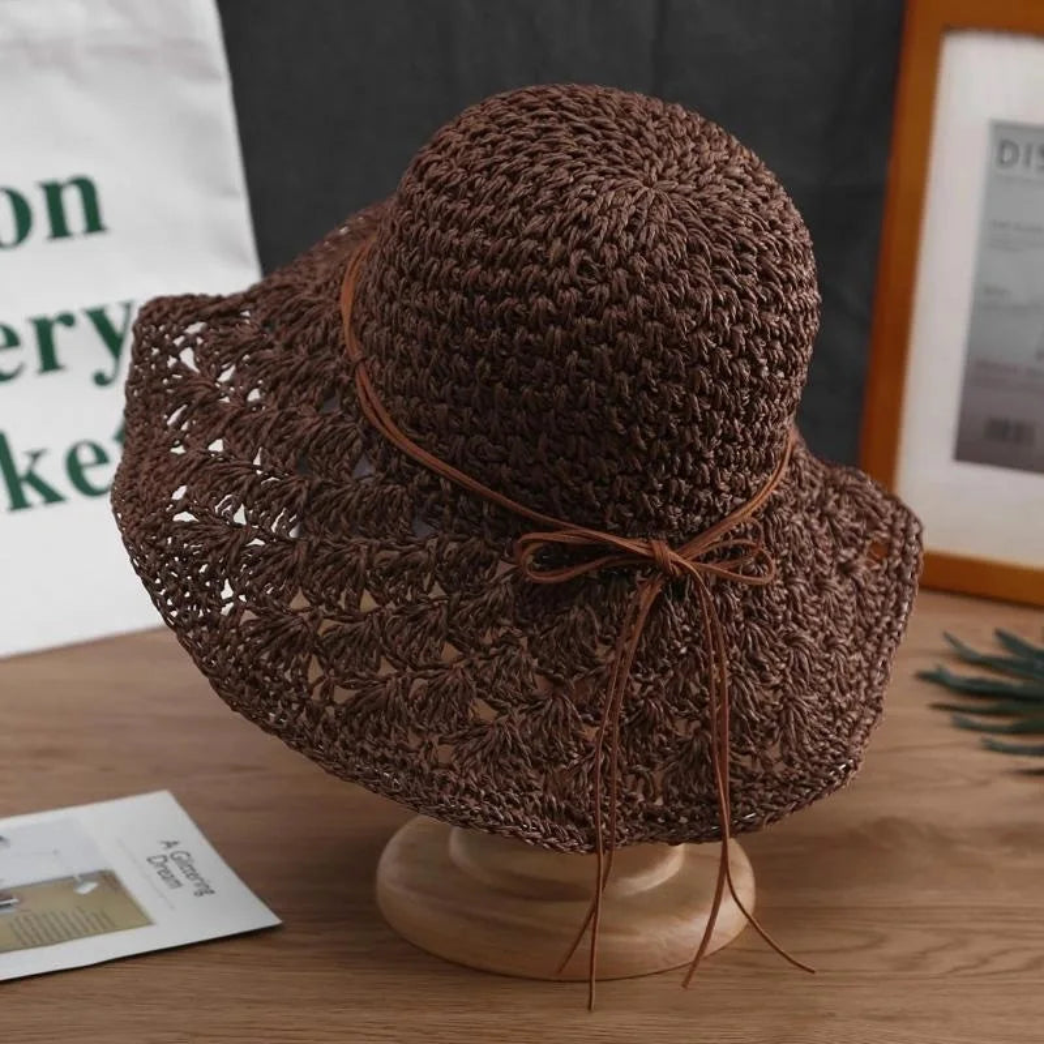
[request] I'd like to know the width of the crocheted hat crown.
[reply] 17.2 cm
[request] Tell me if the wide hat brim would slide into a 43 cm opening without touching the sides.
[reply] yes
[request] Can I get the width of the brown straw hat?
[reply] 34.4 cm
[request] Can you measure the wide hat brim at column 452, row 607 to the wooden hat stand at column 552, row 902?
[reply] 15.7 cm
